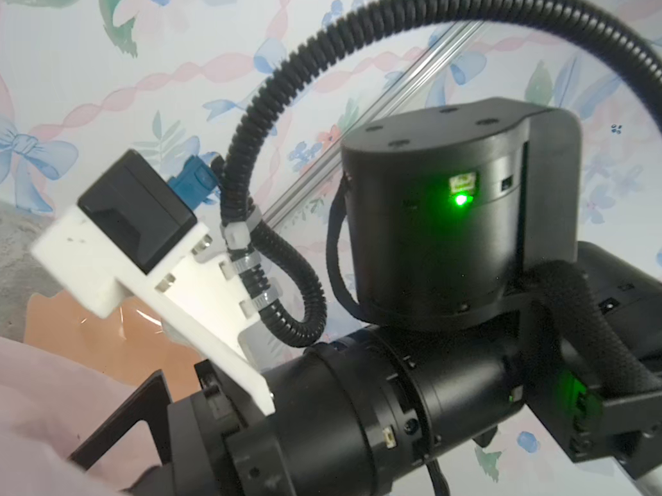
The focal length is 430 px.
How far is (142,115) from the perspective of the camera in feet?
2.029

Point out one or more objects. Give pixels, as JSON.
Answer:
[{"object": "peach dish", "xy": [88, 330]}]

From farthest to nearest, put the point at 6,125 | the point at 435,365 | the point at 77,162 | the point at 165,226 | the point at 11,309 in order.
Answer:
the point at 77,162, the point at 6,125, the point at 11,309, the point at 435,365, the point at 165,226

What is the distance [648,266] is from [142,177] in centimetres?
78.2

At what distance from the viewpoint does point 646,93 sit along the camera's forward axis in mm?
142

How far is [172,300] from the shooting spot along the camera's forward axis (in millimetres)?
131

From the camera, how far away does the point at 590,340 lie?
0.153 metres

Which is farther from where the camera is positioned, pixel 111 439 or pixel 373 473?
pixel 111 439

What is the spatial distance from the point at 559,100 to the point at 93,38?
740mm

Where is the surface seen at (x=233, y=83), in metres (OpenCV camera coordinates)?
(-0.160, -0.239, 0.685)

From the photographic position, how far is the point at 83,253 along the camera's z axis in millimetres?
120

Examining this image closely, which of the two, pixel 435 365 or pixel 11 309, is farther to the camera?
pixel 11 309

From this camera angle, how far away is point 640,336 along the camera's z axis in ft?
0.551

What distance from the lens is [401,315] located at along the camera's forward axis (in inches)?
6.16

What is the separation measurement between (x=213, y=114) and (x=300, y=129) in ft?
0.654

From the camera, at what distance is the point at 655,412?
6.09 inches

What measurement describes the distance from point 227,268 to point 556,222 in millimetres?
110

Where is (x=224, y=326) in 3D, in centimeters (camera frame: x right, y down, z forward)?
(-3.8, 2.6, 14.7)
